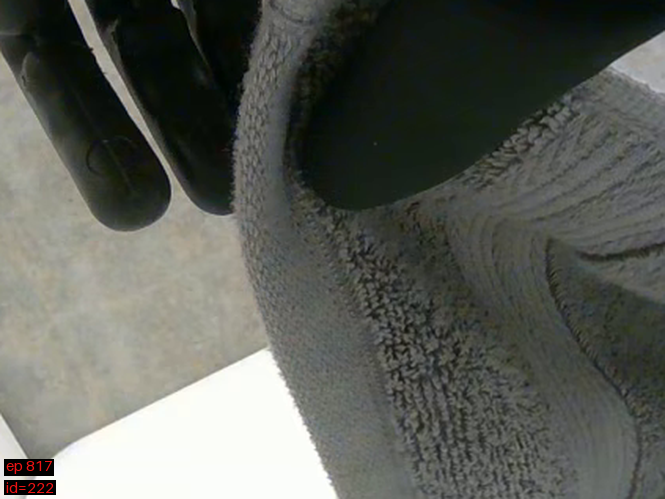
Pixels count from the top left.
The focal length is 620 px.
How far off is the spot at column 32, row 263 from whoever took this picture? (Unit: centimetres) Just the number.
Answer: 63.4
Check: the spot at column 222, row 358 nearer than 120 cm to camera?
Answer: yes
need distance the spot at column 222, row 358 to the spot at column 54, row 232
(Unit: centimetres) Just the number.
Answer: 23.0
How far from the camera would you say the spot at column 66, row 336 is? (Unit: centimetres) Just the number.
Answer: 65.8
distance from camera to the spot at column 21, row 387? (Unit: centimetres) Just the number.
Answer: 65.8
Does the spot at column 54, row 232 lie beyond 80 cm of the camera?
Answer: no
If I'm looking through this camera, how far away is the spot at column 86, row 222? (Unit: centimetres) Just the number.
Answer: 63.8
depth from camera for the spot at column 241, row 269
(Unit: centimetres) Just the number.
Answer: 68.9
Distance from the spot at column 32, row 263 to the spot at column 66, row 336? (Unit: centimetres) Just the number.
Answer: 8.8
